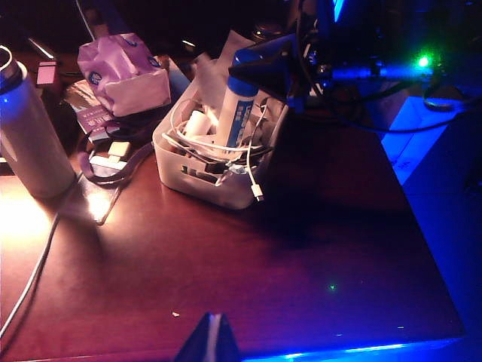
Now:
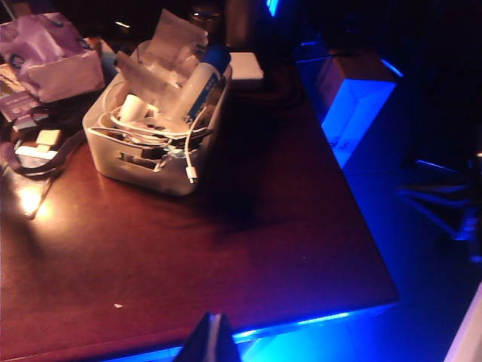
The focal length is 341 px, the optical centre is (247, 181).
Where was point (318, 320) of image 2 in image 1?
[372, 349]
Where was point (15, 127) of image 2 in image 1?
[90, 139]
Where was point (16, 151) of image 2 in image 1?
[91, 161]
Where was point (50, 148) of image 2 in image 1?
[120, 159]
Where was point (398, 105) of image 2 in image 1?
[461, 122]
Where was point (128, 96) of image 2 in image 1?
[193, 112]
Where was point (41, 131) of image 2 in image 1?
[113, 143]
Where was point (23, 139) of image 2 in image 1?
[97, 150]
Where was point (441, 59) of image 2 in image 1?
out of view
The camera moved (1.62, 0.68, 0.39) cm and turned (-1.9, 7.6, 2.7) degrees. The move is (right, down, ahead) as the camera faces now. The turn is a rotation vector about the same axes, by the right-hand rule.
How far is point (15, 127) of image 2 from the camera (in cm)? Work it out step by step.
In image 1: (90, 139)
Lens distortion: small
Without the rotation = (90, 139) rotated by (1.9, -7.6, -2.7) degrees = (28, 133)
Disparity in x = 28 - 15 = 13 px
Pixels from centre = 28 - 247 = -219 px
Depth = (focal length * move right - pixels from centre * move ahead) / disparity = (341 * 1.62 - (-219) * 0.39) / 13 = (552.42 - (-85.41)) / 13 = 637.83 / 13 = 49.1 cm
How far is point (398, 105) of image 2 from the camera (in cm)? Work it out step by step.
In image 1: (461, 122)
Lens distortion: small
Without the rotation = (461, 122) rotated by (1.9, -7.6, -2.7) degrees = (401, 106)
Disparity in x = 401 - 398 = 3 px, too small to triangulate
Depth by eye ≈ 203.2 cm
